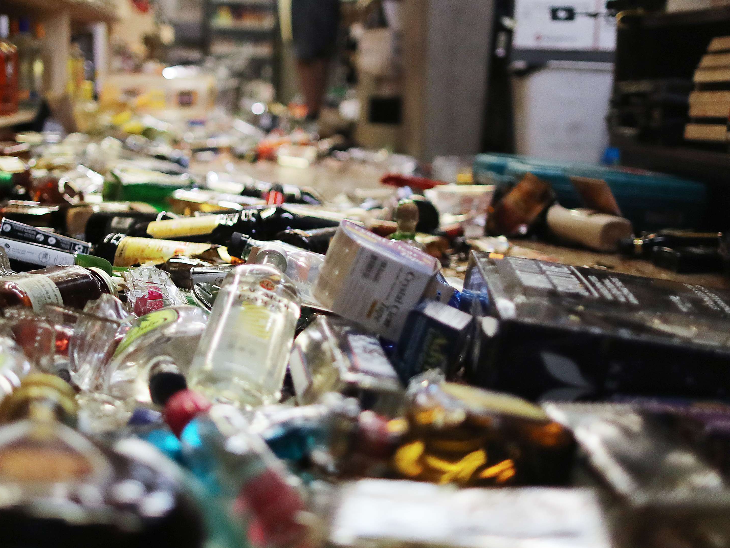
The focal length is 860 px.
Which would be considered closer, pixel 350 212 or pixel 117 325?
pixel 117 325

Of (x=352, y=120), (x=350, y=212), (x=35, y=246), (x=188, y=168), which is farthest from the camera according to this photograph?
(x=352, y=120)

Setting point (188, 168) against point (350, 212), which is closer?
point (350, 212)

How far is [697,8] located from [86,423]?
277 cm

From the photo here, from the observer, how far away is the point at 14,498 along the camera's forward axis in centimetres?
52

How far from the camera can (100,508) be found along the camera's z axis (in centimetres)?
53

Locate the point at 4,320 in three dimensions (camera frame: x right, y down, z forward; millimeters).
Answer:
(-499, 65, 1162)

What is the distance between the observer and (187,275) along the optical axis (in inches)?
63.7

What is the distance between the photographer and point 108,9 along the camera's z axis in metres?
5.98

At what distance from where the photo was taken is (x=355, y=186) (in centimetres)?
368

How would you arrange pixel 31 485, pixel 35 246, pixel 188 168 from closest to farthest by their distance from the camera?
pixel 31 485, pixel 35 246, pixel 188 168

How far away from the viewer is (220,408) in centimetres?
91

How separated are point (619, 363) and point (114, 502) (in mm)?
651

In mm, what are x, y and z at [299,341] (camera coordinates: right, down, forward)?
(-87, 88, 1143)

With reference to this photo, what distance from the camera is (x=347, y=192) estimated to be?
10.2 feet

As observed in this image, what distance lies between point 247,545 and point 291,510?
0.15 feet

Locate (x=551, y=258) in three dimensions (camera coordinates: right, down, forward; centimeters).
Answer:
(49, -4, 230)

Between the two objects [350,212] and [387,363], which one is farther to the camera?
[350,212]

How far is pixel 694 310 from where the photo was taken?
3.92 ft

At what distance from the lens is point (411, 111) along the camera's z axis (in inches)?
202

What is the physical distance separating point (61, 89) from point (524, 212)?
3.79 metres

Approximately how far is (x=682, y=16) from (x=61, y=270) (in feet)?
8.40

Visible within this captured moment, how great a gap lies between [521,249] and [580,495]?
176 centimetres
